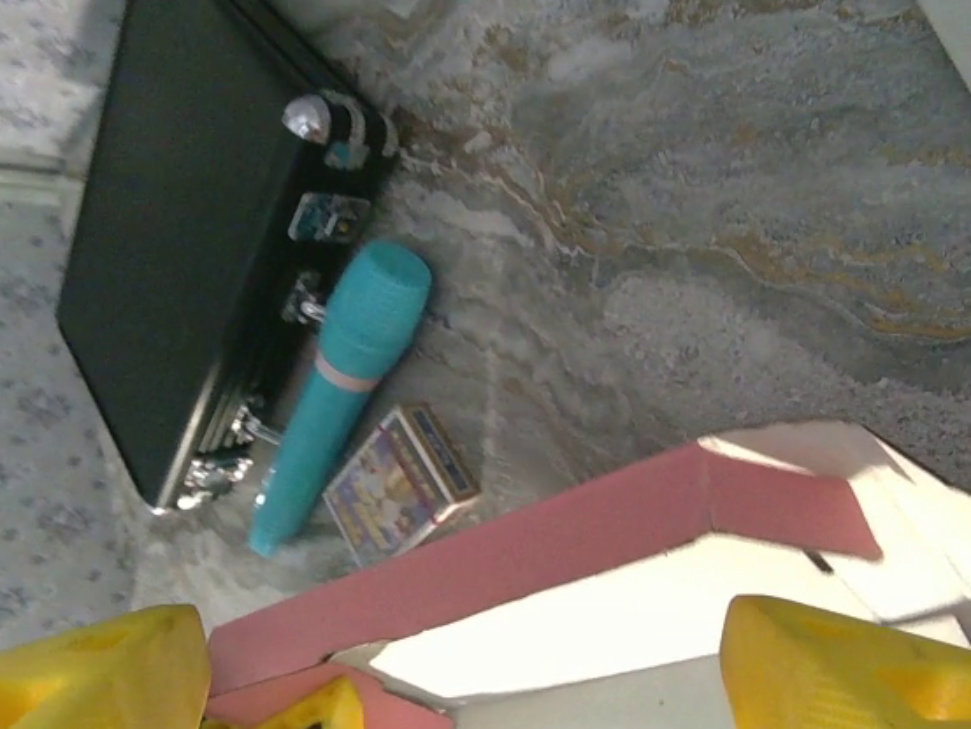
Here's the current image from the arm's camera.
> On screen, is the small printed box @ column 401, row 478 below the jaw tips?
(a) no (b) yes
(a) no
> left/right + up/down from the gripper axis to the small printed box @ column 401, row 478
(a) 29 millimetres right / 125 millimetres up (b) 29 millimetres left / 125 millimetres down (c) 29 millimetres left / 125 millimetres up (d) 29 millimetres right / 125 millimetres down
(b) 29 millimetres left / 125 millimetres down
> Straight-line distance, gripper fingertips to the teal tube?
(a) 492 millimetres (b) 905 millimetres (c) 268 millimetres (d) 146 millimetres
(c) 268 millimetres
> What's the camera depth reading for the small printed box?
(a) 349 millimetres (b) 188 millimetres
(a) 349 millimetres
